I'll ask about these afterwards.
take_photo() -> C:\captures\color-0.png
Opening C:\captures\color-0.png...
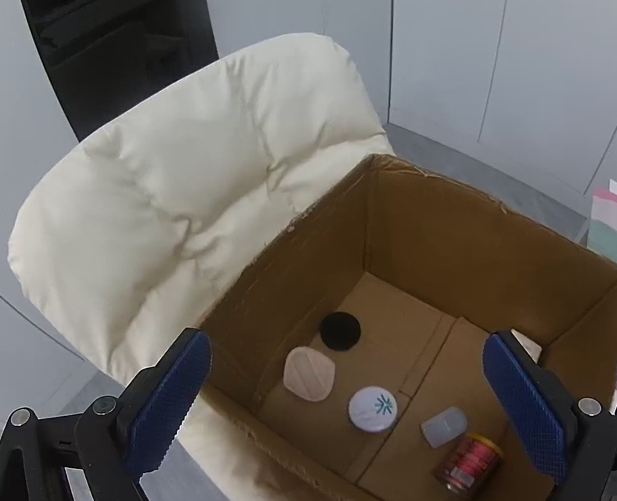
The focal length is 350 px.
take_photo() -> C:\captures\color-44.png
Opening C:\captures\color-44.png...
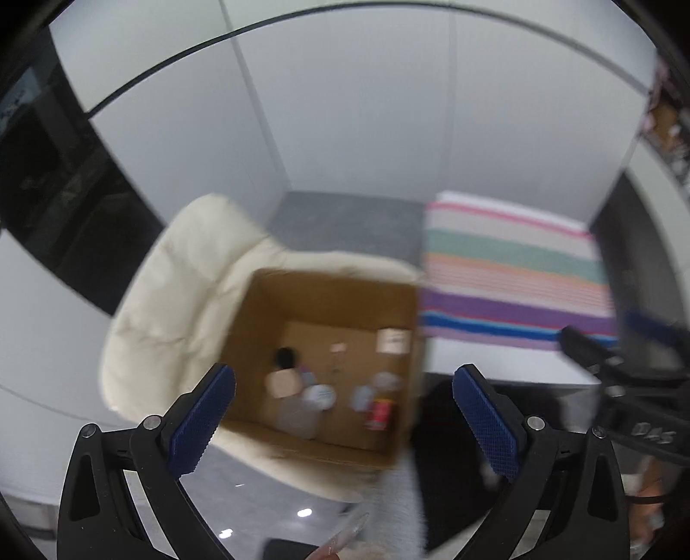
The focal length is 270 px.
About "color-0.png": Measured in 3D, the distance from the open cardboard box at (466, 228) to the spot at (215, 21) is 69.8cm.
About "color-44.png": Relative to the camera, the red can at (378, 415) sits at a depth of 44.7cm.
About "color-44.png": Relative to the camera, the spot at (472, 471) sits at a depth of 31.2cm.
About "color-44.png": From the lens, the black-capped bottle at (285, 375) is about 54.6cm away.
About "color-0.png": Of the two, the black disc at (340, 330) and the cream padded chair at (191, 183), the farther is the black disc.
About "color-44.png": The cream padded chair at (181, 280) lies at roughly 47.0cm from the camera.
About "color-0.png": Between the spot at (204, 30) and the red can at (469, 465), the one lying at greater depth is the spot at (204, 30).
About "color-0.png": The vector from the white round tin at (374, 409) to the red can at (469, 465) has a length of 12.9cm.
